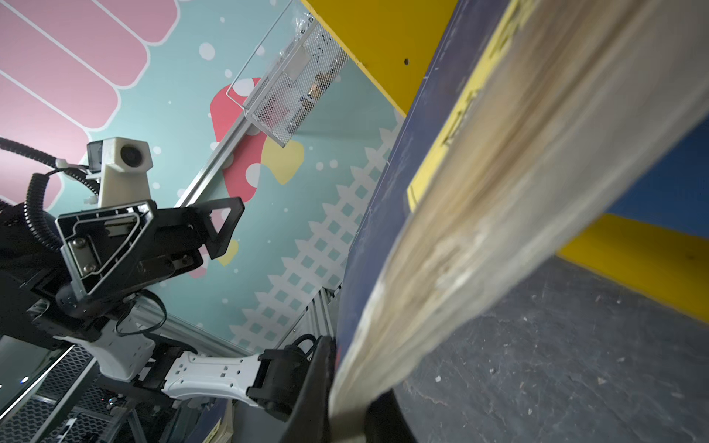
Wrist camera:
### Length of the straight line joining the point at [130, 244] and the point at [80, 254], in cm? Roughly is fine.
Around 4 centimeters, point to point.

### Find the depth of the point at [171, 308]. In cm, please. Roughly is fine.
Looks like 65 centimeters.

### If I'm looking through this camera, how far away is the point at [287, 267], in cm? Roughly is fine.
I'd estimate 69 centimeters.

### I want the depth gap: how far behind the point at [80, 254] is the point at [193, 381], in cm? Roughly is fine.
23 centimeters.

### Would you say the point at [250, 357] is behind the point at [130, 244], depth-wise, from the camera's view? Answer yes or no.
Yes

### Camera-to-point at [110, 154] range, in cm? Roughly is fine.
Its depth is about 24 centimeters.

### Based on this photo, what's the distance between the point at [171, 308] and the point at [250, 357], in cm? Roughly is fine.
Looks like 38 centimeters.

